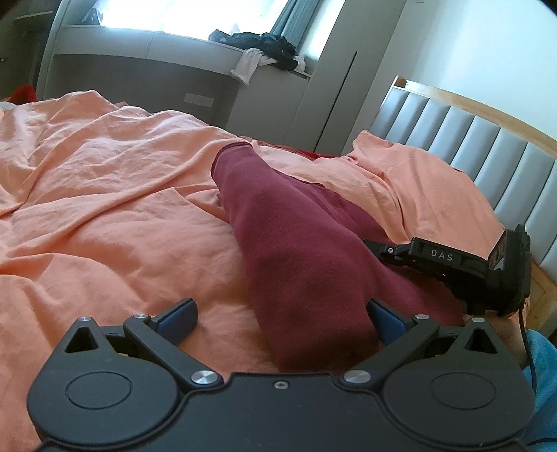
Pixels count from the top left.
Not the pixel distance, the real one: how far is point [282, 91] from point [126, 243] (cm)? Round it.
About 181 cm.
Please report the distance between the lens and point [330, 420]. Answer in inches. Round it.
I'd estimate 2 in.
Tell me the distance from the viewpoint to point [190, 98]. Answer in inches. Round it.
About 73 in from the camera.
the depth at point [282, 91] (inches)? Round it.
Estimated at 64 in.
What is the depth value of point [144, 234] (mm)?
I'd estimate 200 mm.
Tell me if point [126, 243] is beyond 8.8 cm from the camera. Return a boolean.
True
